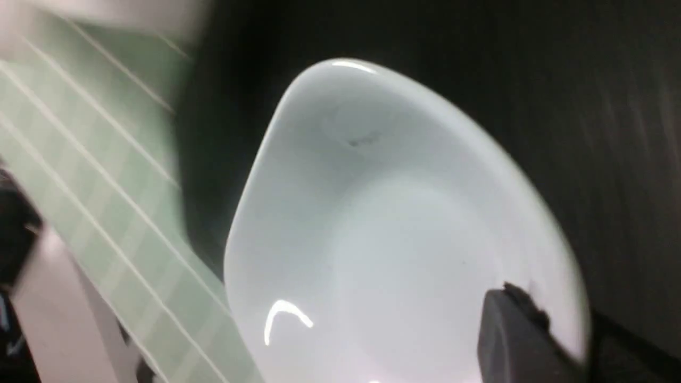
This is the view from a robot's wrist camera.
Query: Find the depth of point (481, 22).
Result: About 9.0in from the camera.
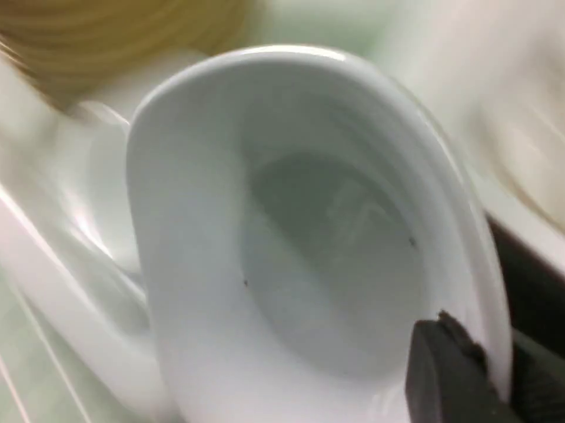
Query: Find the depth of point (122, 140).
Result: About 13.5in from the camera.
